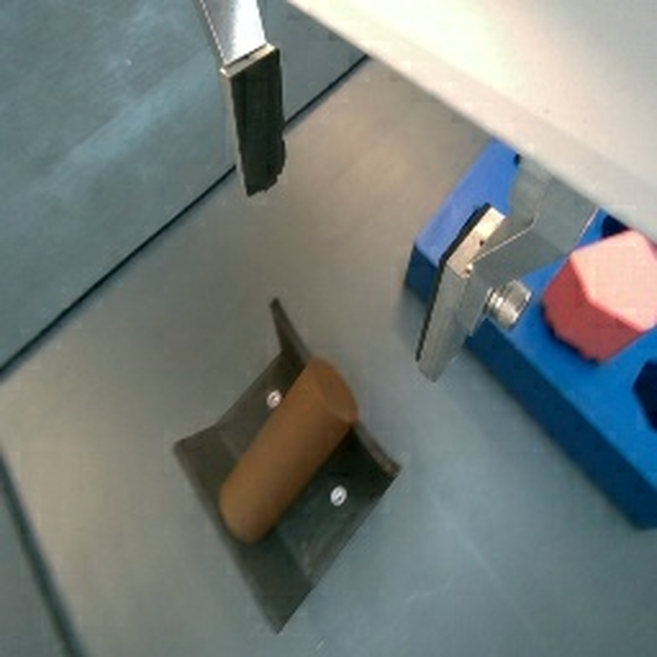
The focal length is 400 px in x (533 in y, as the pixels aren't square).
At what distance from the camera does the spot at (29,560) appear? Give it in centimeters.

Close to 29.7 centimeters.

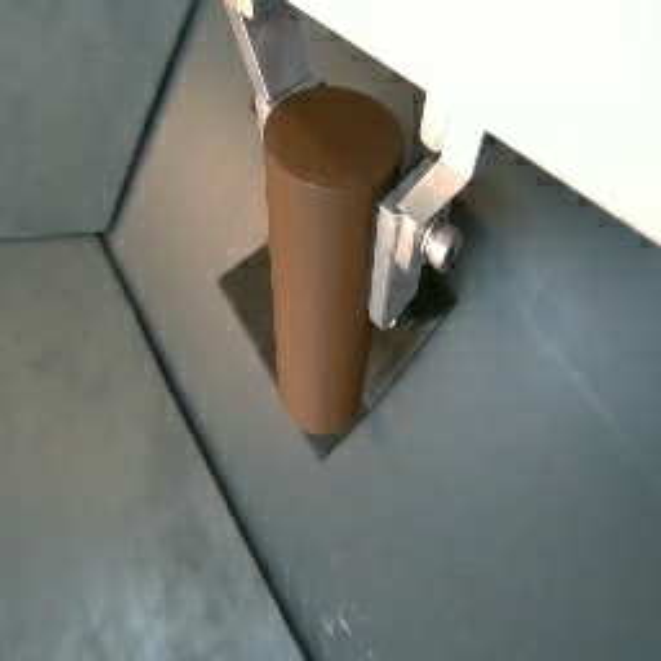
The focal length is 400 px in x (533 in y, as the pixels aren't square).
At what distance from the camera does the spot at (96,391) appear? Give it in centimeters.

Close to 36.4 centimeters.

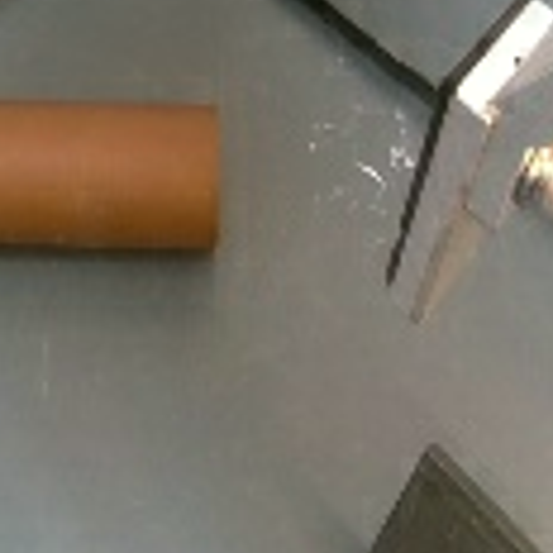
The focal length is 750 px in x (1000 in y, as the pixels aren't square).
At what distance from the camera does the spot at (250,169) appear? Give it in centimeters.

Close to 30.5 centimeters.

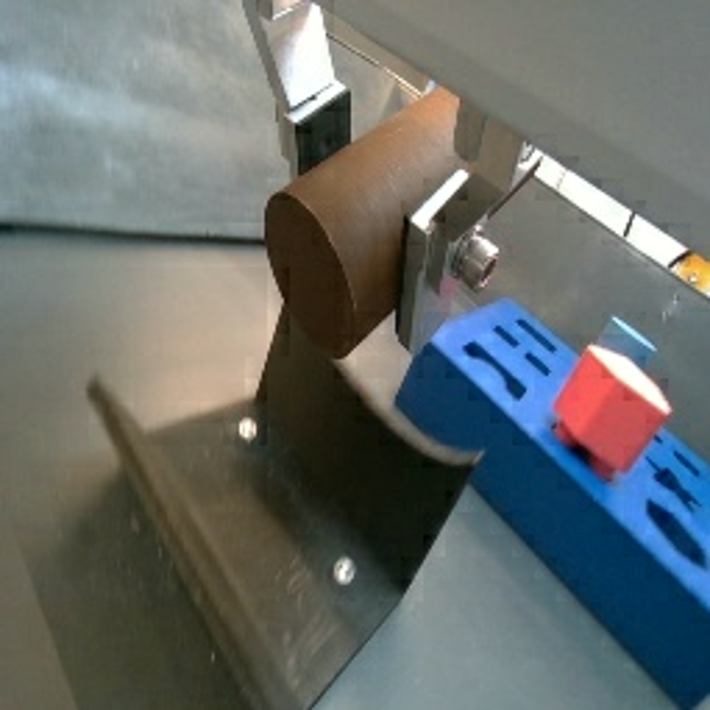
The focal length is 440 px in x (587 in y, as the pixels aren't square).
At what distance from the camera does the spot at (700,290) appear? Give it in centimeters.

Close to 48.7 centimeters.

